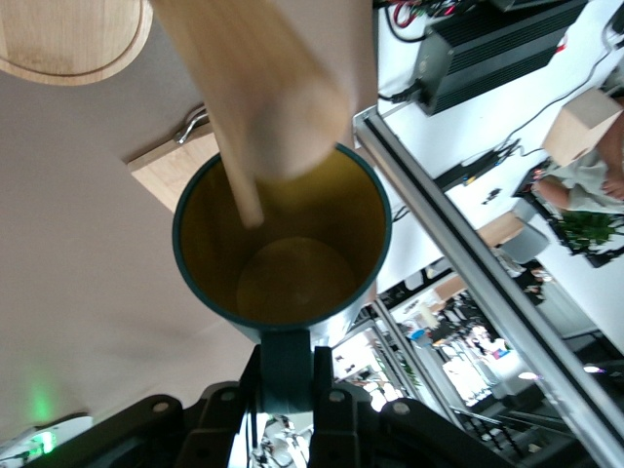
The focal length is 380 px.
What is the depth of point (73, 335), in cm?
67.0
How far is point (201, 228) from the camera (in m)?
0.147
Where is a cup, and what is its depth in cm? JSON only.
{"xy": [291, 280], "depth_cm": 19.3}
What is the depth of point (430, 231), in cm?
49.8
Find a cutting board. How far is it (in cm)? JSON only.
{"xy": [55, 41], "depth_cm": 28.9}
